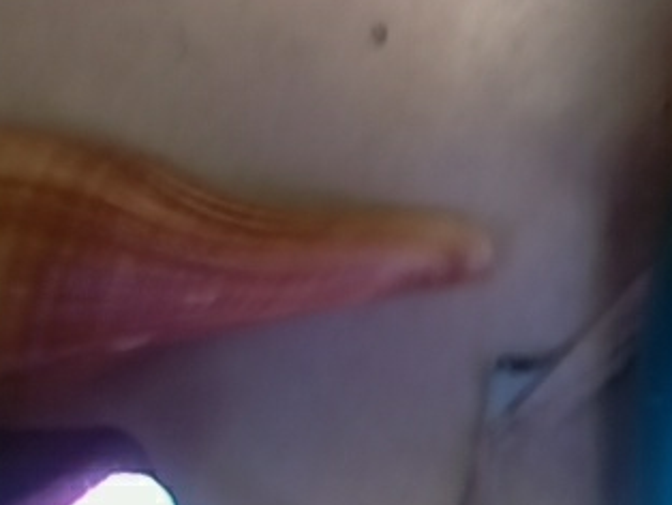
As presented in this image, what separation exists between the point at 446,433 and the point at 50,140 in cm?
6.1

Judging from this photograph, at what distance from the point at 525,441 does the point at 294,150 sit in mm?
48

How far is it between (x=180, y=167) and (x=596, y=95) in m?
0.051

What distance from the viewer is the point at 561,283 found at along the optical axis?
8.7 centimetres

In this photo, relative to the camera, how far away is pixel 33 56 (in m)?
0.083

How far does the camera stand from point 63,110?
8.4 centimetres

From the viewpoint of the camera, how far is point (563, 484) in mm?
93

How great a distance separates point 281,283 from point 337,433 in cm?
2.2

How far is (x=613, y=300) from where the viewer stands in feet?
0.287

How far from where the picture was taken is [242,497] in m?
0.095

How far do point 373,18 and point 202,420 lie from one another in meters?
0.054

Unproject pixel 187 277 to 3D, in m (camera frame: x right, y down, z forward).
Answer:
(-0.017, 0.003, 0.083)

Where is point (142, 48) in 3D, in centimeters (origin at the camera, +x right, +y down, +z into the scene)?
(-2.2, -2.4, 8.3)

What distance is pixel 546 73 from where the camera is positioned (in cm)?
8.2

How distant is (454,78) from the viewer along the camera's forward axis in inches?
3.25

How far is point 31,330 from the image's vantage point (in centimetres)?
8.1

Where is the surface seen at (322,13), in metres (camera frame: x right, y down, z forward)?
(-0.002, -0.028, 0.081)
